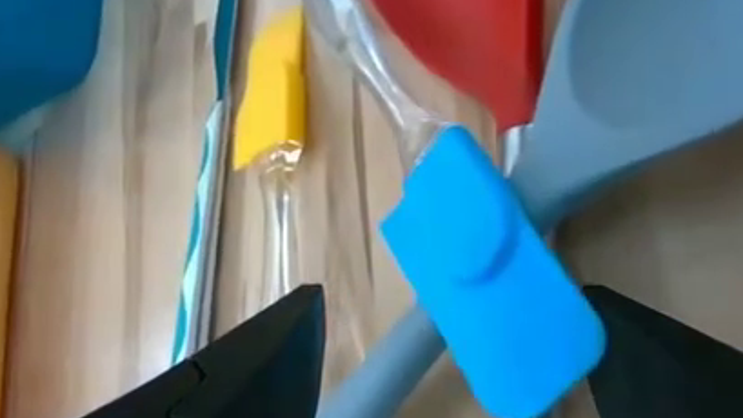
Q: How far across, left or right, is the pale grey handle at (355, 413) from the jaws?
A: left by 2.1 cm
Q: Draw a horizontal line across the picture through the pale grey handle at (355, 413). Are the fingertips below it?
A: no
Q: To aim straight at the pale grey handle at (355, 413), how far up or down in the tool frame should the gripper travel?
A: down by 4.3 cm
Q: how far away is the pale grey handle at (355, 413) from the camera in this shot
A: 14.7 cm
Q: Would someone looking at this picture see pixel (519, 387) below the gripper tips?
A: yes
